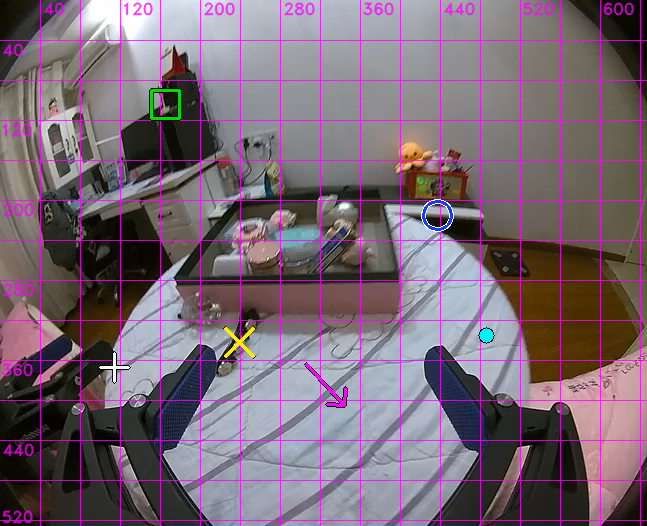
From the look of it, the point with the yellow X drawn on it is 254 mm from the camera.
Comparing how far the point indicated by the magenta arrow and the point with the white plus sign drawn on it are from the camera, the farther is the point with the white plus sign drawn on it.
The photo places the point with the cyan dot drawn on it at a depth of 221 mm.
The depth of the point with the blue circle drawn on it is 1045 mm.
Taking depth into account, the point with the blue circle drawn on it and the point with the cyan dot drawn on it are 971 mm apart.
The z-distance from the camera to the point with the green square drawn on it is 916 mm.
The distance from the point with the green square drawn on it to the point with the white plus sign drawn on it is 1378 mm.
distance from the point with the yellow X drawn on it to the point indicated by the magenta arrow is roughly 129 mm
